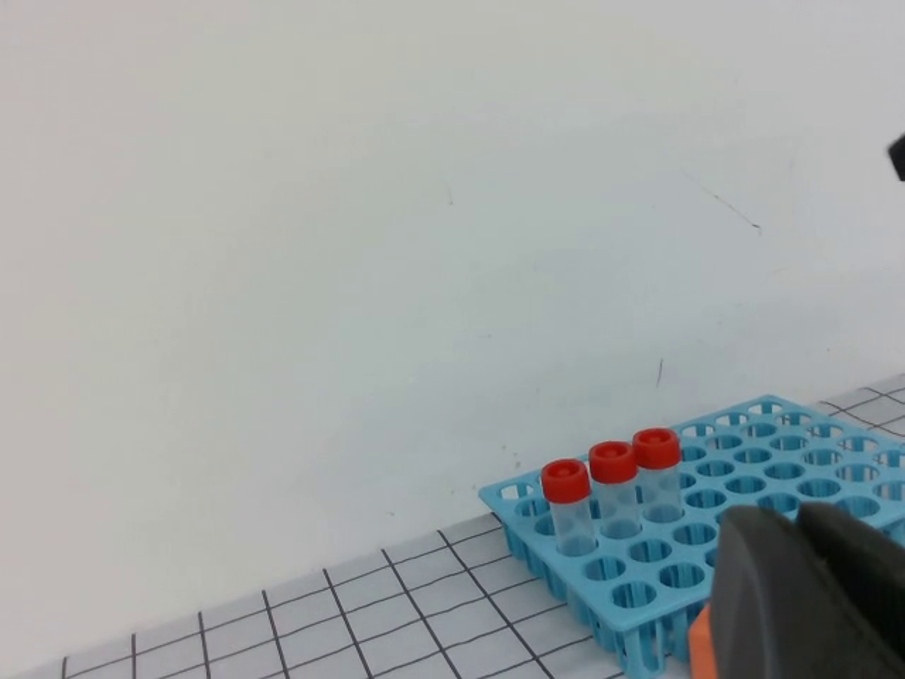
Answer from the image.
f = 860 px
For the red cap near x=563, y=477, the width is 0.03 meters.
